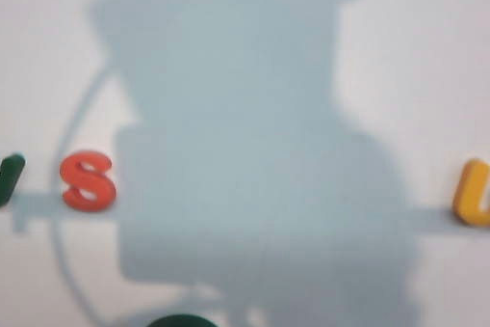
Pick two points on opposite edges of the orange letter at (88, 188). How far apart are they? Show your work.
True size ≈ 2.3 cm
Edges: (84, 152), (91, 211)
Size in pixels = sqrt((91 - 84)^2 + (211 - 152)^2) = 59 px
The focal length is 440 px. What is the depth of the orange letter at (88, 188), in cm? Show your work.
Distance = focal length * true size / size in pixels = 440 * 2.3 / 59 = 17.2 cm
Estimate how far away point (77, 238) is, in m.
0.179
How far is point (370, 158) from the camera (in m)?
0.162
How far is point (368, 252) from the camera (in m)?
0.171
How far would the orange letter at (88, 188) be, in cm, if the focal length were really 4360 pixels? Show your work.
Distance = focal length * true size / size in pixels = 4360 * 2.3 / 59 = 170.0 cm
